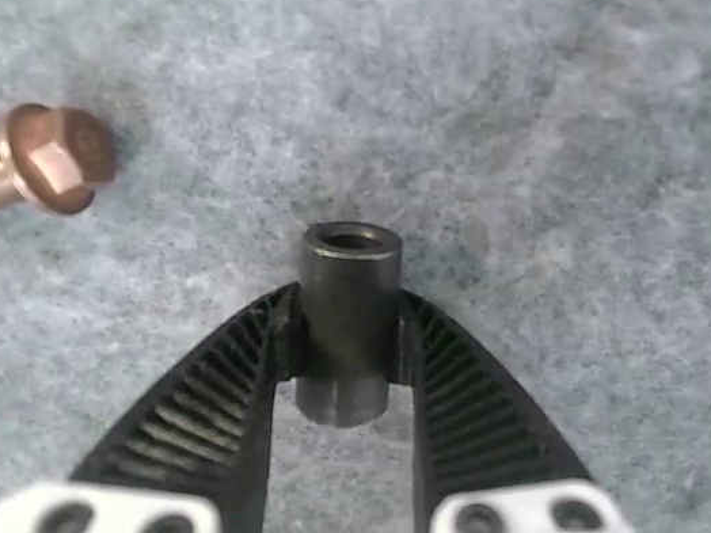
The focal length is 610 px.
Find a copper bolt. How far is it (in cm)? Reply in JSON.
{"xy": [53, 153], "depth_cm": 10.0}
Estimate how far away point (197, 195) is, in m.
0.12
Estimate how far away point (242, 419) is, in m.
0.09
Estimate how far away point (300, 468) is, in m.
0.14
